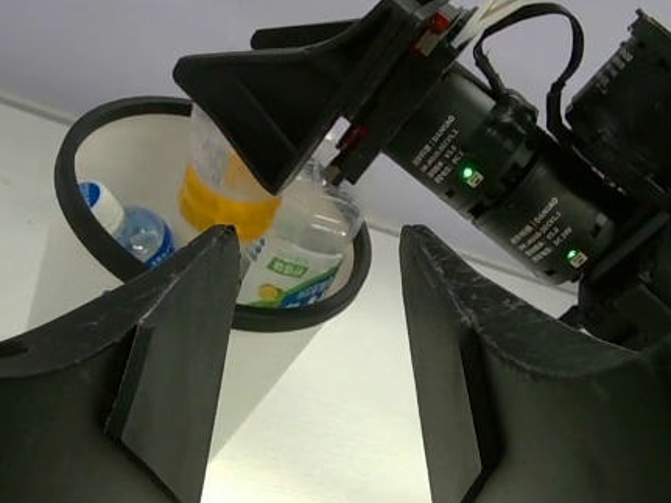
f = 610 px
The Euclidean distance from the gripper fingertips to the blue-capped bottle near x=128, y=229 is 0.254 m.
